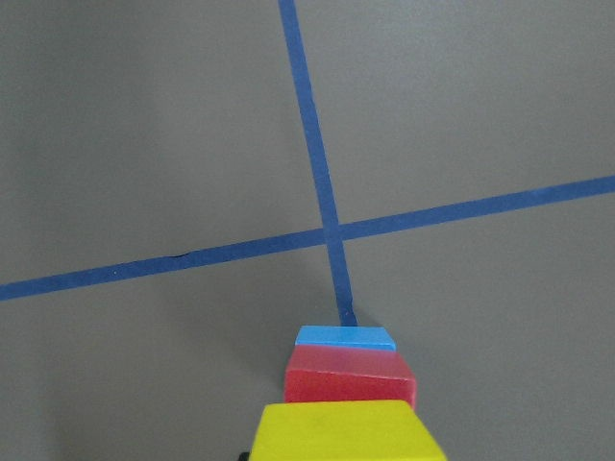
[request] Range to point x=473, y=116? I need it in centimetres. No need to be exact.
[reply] From the viewpoint of this photo, point x=473, y=116 is 27 cm away.
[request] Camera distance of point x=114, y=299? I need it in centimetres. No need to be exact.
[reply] Looking through the camera, point x=114, y=299 is about 28 cm away.
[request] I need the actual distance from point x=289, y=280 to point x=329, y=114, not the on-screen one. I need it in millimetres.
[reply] From point x=289, y=280 to point x=329, y=114 it is 105 mm.
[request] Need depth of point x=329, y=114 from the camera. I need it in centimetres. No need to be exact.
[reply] The distance between the lens and point x=329, y=114 is 27 cm.
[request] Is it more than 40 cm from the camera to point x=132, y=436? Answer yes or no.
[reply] no
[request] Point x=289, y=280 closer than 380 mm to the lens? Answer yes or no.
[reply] yes
